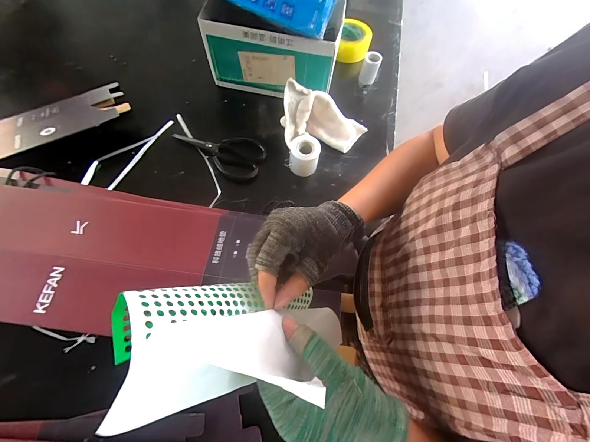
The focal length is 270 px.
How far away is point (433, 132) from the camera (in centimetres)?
38.3

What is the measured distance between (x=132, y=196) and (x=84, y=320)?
0.675ft

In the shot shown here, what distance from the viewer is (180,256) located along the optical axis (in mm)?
412

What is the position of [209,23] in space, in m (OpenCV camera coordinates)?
(-0.182, -0.417, 0.578)

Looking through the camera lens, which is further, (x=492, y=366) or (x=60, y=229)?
(x=60, y=229)

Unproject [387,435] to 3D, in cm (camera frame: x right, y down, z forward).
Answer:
(6.8, 15.7, 20.0)

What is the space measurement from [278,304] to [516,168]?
219 millimetres

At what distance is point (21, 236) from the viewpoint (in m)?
0.41

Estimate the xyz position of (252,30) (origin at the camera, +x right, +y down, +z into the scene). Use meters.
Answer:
(-0.088, -0.399, 0.572)

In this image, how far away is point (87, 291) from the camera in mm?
387

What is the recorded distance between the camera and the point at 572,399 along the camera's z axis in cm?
14.8

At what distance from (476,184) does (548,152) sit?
48 mm

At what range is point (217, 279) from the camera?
397mm

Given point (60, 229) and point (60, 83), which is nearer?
point (60, 229)

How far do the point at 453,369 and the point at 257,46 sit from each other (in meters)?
0.67

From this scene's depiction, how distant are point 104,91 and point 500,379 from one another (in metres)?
0.89

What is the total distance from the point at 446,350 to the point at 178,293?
212 mm

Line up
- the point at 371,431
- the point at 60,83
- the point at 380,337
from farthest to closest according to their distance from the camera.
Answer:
1. the point at 60,83
2. the point at 380,337
3. the point at 371,431

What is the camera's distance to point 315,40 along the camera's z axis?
568 mm

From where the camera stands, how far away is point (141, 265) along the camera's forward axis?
40.1 centimetres

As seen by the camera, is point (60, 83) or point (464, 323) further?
point (60, 83)

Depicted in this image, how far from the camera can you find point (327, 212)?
0.27m

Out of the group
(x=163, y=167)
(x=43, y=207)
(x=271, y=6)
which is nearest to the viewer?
(x=43, y=207)
